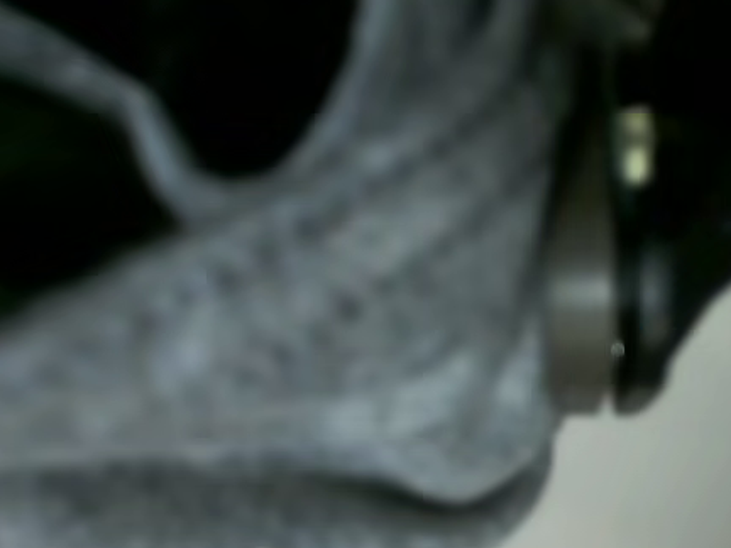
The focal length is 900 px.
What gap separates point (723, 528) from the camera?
1.261ft

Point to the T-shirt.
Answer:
(212, 408)

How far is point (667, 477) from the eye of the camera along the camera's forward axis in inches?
13.62

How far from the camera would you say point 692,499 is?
361mm

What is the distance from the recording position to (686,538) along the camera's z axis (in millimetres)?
370
